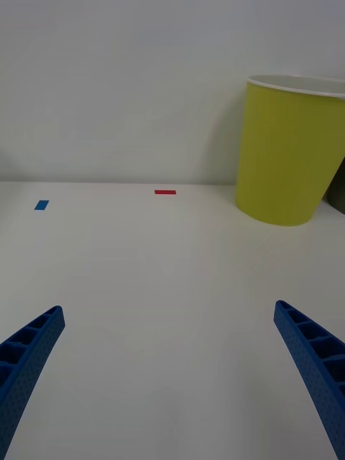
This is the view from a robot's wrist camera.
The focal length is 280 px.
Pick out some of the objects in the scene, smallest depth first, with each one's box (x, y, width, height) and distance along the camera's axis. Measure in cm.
1. yellow-green bucket: [236, 75, 109, 151]; 43.0 cm
2. blue tape piece: [34, 200, 15, 11]; 55.0 cm
3. red tape strip: [155, 190, 21, 5]; 61.2 cm

